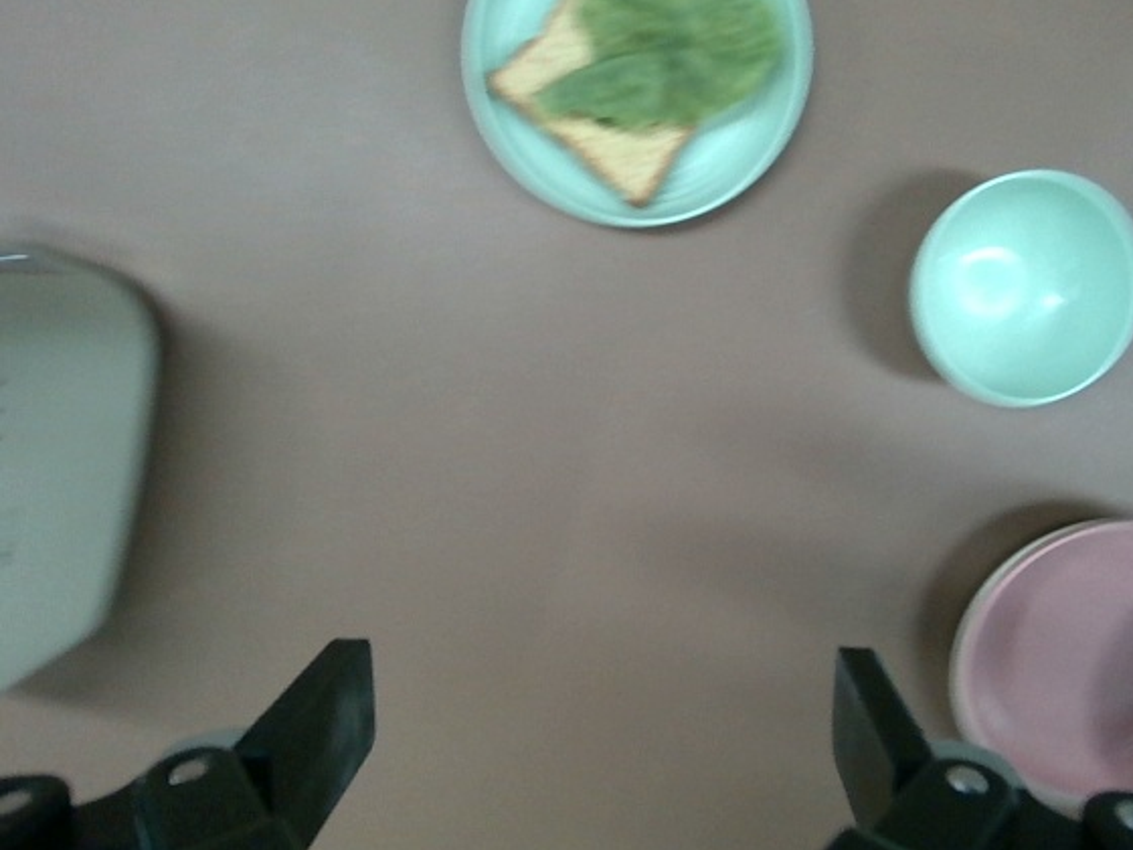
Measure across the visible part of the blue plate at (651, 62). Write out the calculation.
Actual span ≈ 20.7 cm
Opposite edges: (462, 62), (812, 62)
Span in the image = 812 - 462 = 350 px
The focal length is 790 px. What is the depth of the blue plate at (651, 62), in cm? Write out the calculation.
Depth = focal length · actual span / span in the image = 790 · 20.7 / 350 = 46.7 cm
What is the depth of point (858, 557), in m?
0.523
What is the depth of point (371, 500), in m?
0.508
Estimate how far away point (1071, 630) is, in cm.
52.0
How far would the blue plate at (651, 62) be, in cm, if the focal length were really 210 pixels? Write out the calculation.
Depth = focal length · actual span / span in the image = 210 · 20.7 / 350 = 12.4 cm
